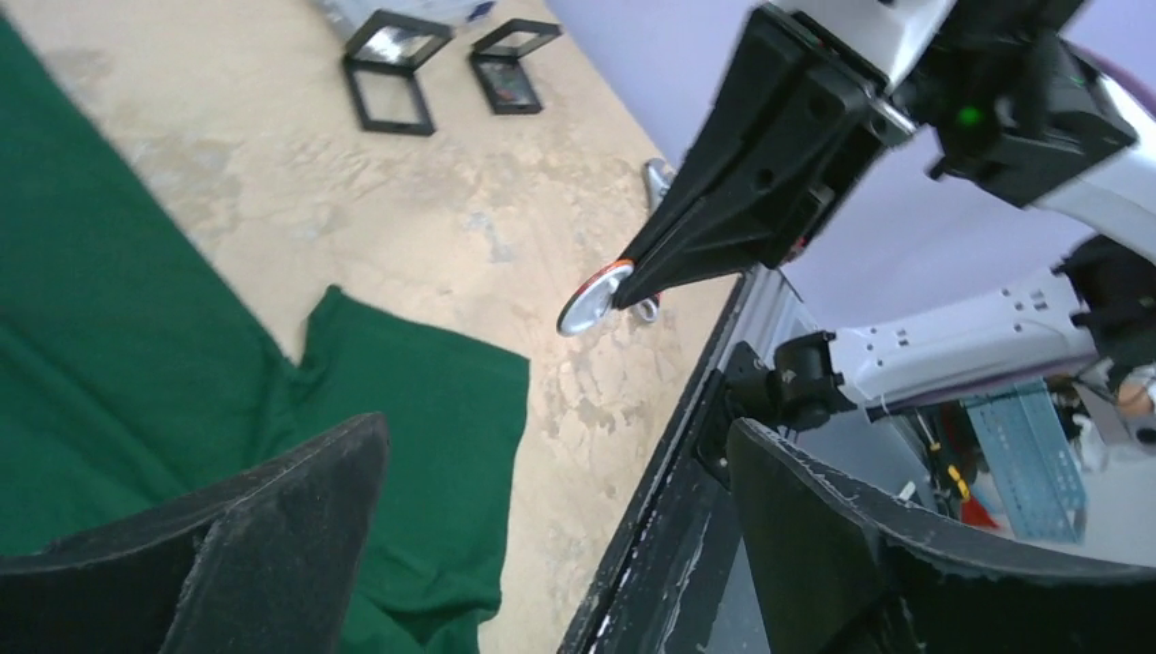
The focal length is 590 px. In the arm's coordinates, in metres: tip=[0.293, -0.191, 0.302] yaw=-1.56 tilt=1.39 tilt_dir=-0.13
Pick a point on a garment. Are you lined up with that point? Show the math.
Garment: pixel (154, 398)
Going straight down, the gripper lands at: (277, 555)
Error right in the picture ≈ -0.086 m
Error up in the picture ≈ 0.076 m
Picture right, in the arm's axes = (cos(yaw), sin(yaw)) = (cos(-1.56), sin(-1.56)) = (0.011, -1.000)
Picture up, in the arm's axes = (-sin(yaw), cos(yaw)) = (1.000, 0.011)
Move = error right · picture right + error up · picture up = -0.086 · (0.011, -1.000) + 0.076 · (1.000, 0.011) = (0.075, 0.087) m
Target = tip + move = (0.293, -0.191) + (0.075, 0.087) = (0.368, -0.104) m
Length of the move = √(0.075² + 0.087²) = 0.115 m
Lined up (within 0.02 m)? 0.115 ≥ 0.02, so no
